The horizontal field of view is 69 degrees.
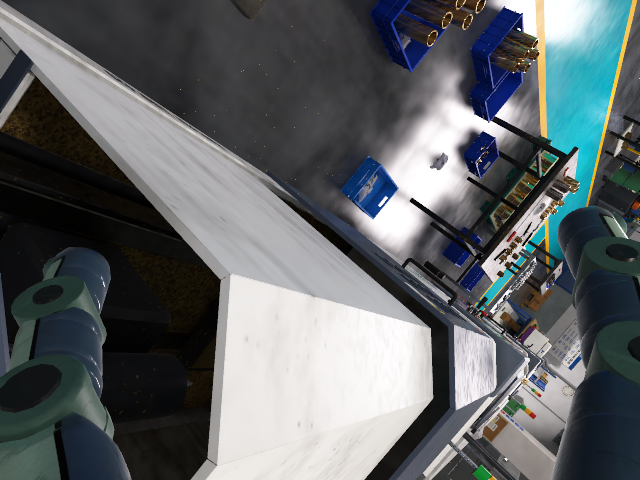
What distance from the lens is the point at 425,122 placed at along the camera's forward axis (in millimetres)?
3369

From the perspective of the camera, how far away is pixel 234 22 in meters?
1.838

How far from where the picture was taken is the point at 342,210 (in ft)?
10.853

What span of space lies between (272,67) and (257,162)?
498 mm

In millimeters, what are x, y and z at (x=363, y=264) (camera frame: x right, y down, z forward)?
(207, 117, 2221)

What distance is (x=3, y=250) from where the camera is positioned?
0.880 metres

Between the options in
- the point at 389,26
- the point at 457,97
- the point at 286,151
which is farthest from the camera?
the point at 457,97

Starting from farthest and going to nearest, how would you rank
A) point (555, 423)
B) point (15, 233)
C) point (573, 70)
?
point (555, 423), point (573, 70), point (15, 233)

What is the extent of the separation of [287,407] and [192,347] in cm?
111.4

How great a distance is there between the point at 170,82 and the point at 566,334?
50.313 feet

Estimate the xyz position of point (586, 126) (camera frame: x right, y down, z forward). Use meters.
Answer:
(3.795, -1.616, 6.638)

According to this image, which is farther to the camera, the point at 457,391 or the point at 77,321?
the point at 457,391

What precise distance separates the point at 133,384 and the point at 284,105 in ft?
5.678

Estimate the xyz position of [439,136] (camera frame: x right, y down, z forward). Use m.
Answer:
(0.937, -0.812, 3.657)

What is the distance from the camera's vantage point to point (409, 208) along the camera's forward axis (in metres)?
4.093

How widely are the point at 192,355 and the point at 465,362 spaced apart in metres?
0.859

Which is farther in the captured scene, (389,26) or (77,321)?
(389,26)

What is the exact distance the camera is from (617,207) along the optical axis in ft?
37.108

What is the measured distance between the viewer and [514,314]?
41.863ft

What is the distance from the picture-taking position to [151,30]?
5.364 feet

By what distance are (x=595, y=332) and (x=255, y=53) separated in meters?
2.118

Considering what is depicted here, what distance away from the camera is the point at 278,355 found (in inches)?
19.84

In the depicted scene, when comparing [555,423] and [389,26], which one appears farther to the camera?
[555,423]
